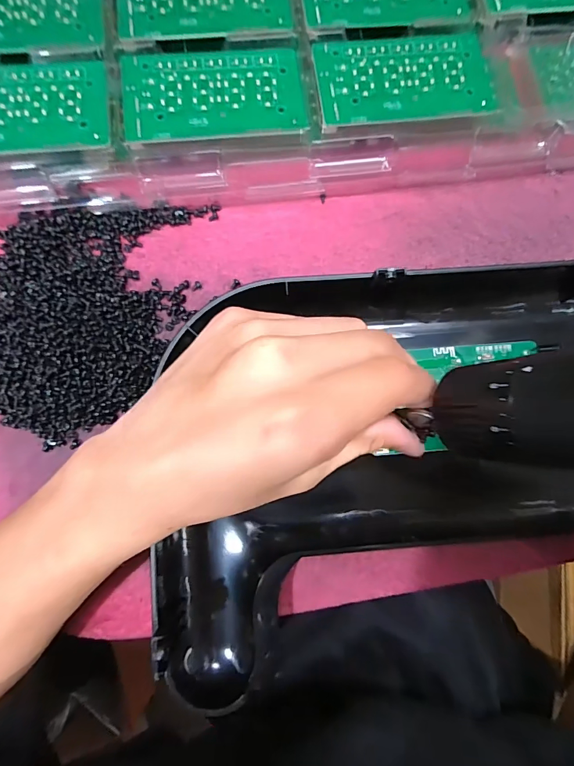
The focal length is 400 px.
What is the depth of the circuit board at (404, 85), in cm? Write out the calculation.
Endpoints: (317, 86), (492, 73)
True size ≈ 10.7 cm
Size in pixels = √((492 − 317)² + (86 − 73)²) = 175 px
Distance = focal length × true size / size in pixels = 400 × 10.7 / 175 = 24.5 cm
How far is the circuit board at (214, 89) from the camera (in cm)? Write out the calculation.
Endpoints: (121, 99), (303, 88)
True size ≈ 11.0 cm
Size in pixels = √((303 − 121)² + (99 − 88)²) = 182 px
Distance = focal length × true size / size in pixels = 400 × 11.0 / 182 = 24.2 cm
